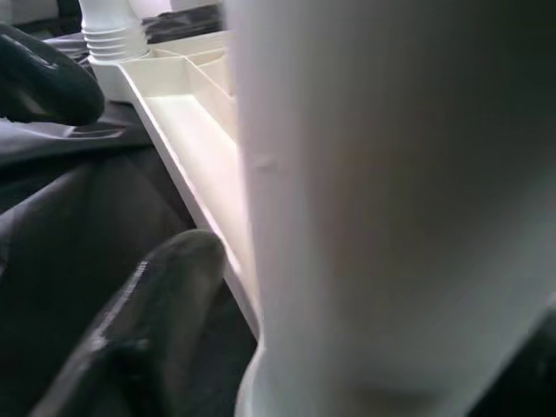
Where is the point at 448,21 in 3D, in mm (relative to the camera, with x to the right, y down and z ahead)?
(40, -43, 83)

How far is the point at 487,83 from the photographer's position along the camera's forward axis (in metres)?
0.090

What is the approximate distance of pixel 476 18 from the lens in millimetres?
97

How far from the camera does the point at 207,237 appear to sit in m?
0.096

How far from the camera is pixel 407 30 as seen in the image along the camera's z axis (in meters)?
0.078

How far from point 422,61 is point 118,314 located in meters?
0.076

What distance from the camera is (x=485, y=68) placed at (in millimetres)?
76

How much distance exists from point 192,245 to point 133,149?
17.7 centimetres

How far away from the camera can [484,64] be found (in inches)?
2.94

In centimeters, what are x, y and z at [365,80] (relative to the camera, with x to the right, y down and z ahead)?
(2.1, -3.0, 8.6)

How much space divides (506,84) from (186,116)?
23.0 cm

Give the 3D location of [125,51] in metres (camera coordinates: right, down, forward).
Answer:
(-0.131, -0.130, 0.301)

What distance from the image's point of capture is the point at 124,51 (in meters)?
0.301

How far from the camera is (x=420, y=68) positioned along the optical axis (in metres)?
0.070

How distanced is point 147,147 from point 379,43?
198mm

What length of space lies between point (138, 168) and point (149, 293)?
16.8cm

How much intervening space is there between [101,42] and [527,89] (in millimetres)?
319

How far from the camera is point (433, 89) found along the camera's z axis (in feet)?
0.292
